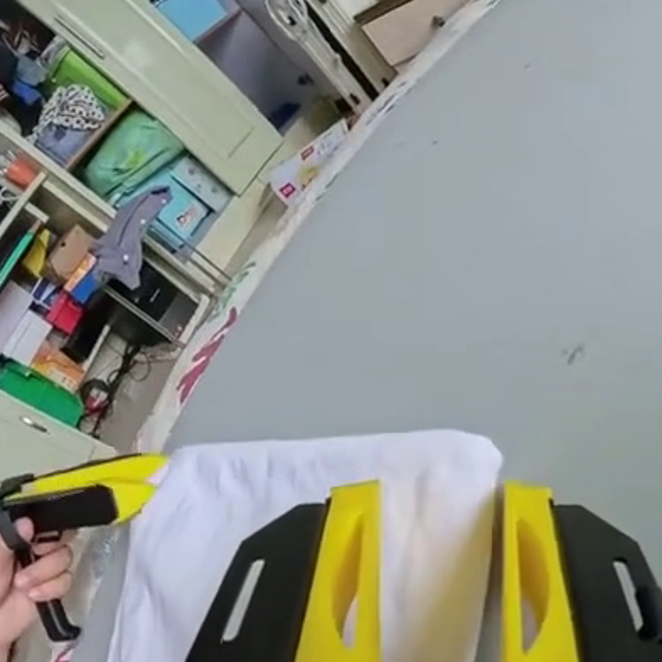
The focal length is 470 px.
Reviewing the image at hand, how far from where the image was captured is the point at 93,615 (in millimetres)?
361

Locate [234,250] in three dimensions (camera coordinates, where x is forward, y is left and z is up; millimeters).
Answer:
(2481, 487, 419)

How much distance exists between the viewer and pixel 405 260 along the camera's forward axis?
0.342 m

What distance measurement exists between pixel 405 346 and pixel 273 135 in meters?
2.607

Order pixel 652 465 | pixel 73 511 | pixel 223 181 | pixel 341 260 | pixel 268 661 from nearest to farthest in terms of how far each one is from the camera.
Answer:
pixel 268 661 → pixel 652 465 → pixel 73 511 → pixel 341 260 → pixel 223 181

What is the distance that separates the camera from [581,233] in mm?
247

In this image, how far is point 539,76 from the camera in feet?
1.444

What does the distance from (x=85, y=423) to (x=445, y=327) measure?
2.603 m

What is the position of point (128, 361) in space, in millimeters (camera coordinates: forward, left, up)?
(2596, 1120, -111)

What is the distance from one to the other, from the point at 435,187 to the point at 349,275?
0.330ft

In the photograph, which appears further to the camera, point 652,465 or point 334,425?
point 334,425

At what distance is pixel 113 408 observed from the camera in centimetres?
251.2

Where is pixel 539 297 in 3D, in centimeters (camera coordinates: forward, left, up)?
(23.6, -10.6, 2.2)

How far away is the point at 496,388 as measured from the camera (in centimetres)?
21.7

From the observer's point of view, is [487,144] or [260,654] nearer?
[260,654]

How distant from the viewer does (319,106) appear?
2823 mm

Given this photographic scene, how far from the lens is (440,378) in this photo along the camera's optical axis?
0.806 ft

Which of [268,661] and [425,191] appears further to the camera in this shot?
[425,191]

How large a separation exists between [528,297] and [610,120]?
0.178m

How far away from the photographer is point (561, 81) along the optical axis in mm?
399

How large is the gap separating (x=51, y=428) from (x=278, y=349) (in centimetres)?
198.4

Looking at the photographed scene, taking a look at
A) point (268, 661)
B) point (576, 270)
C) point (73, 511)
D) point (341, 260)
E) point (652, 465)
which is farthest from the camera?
point (341, 260)

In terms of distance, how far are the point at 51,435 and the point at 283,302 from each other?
195.9cm
